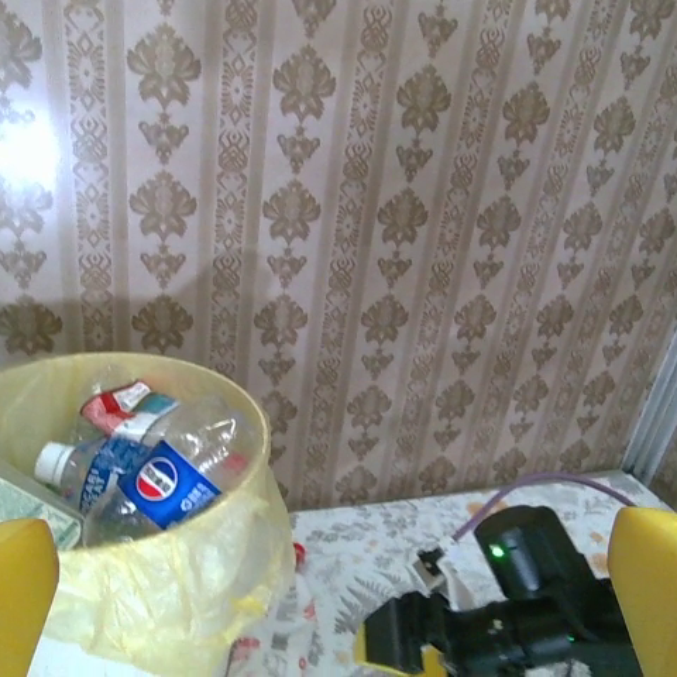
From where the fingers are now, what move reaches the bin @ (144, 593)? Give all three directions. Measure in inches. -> 4 in left / 8 in down / 6 in forward.
